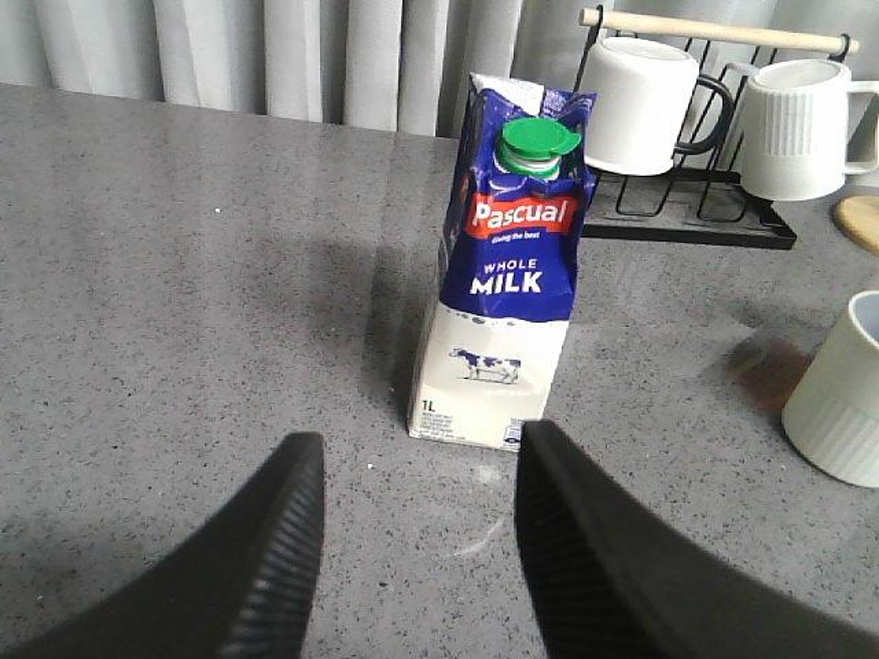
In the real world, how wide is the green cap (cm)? ~3.1 cm
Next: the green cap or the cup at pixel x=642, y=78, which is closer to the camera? The green cap
